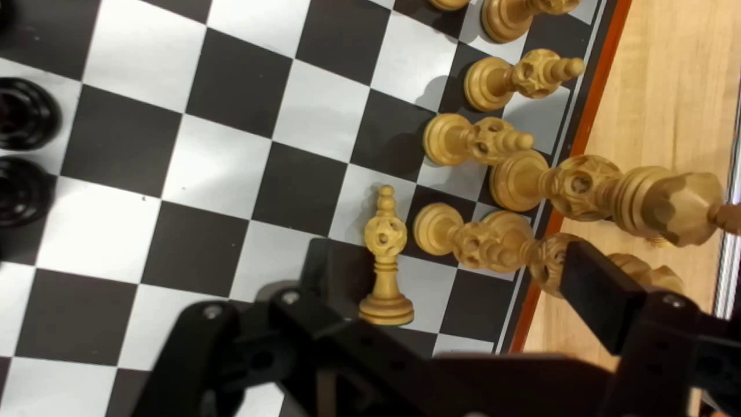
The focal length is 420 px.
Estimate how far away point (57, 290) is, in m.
0.181
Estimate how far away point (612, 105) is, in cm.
29.1
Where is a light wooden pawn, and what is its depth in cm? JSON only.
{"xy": [386, 308], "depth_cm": 20.5}
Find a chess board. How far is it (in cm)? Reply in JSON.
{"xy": [248, 106], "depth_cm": 19.6}
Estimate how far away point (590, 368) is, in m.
0.092
